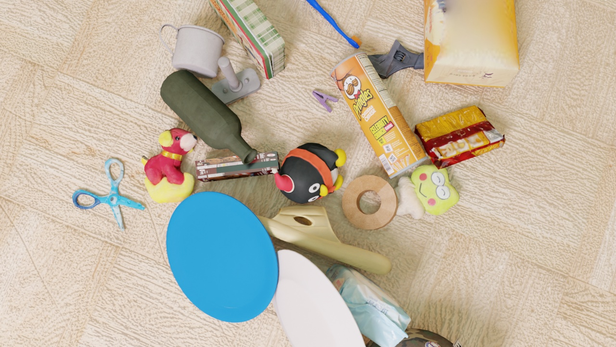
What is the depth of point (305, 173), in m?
0.694
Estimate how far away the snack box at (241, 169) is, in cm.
77.8
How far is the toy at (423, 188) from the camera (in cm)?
77.2
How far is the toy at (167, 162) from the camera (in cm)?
78.0
